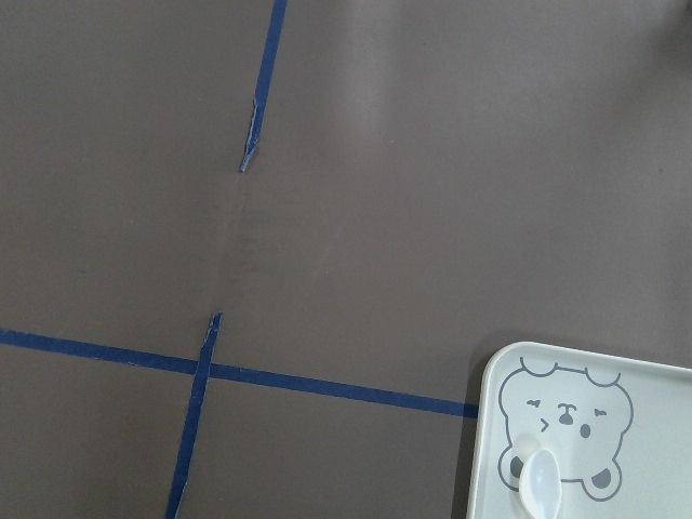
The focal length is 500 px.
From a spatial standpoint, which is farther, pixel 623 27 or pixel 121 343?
pixel 623 27

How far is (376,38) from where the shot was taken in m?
0.408

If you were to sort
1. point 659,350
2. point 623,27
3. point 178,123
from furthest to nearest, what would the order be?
1. point 623,27
2. point 659,350
3. point 178,123

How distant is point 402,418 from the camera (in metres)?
0.369

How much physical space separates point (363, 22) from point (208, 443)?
34.4 cm

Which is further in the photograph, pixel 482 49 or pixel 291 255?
pixel 482 49

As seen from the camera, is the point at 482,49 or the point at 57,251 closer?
the point at 57,251

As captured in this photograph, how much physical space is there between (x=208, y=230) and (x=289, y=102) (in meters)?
0.118

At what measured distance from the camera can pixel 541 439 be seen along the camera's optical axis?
38.1 cm

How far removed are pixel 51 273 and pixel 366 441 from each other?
250 mm

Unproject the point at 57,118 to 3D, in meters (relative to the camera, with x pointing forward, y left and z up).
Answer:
(0.361, 0.208, 0.104)

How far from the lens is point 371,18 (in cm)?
41.0

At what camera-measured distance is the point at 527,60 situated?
0.427 metres

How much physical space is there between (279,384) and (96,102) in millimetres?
245

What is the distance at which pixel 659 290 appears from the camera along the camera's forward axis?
41.6 centimetres

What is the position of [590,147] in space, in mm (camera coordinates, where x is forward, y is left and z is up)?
(425, -206, 97)

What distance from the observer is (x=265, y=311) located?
0.365 m

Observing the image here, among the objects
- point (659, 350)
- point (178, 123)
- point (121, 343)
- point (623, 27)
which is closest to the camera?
point (121, 343)

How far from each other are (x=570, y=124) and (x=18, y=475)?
48.7cm

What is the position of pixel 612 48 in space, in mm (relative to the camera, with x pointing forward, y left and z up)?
(442, -235, 189)

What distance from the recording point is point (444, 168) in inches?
15.82

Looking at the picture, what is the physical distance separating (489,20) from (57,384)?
437 millimetres

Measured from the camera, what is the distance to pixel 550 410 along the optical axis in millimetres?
385
